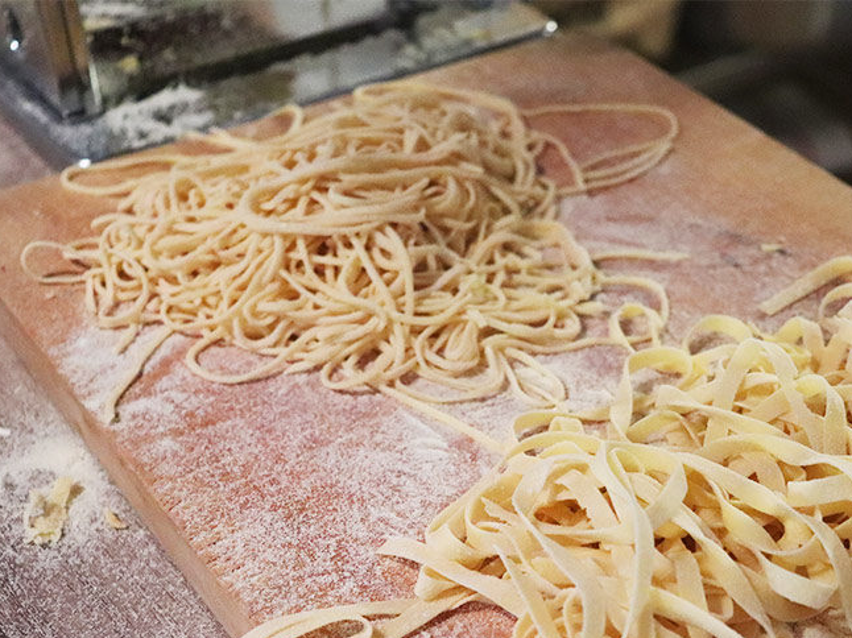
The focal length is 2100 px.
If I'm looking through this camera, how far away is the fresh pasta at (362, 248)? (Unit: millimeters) Roughly 706 millimeters.
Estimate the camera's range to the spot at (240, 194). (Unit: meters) Roughly 0.731 meters.
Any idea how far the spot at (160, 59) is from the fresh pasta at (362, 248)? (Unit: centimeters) Roughly 16.5 centimeters.
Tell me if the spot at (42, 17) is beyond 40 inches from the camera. No.
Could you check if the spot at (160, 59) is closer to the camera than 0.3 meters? No.
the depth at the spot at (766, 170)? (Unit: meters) Roughly 0.793 meters.
